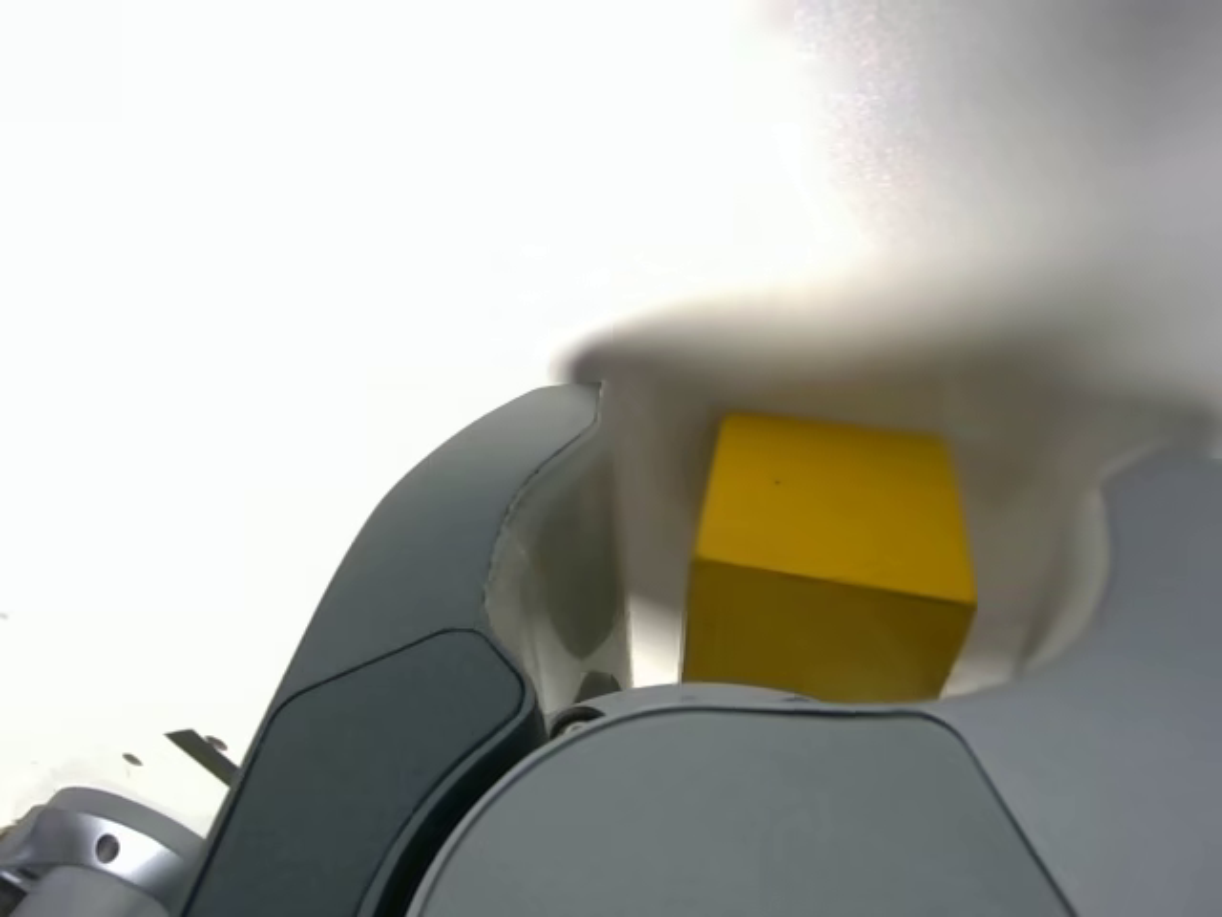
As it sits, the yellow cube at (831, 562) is 4.0 cm tall.
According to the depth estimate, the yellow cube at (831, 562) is 10.9 cm from the camera.
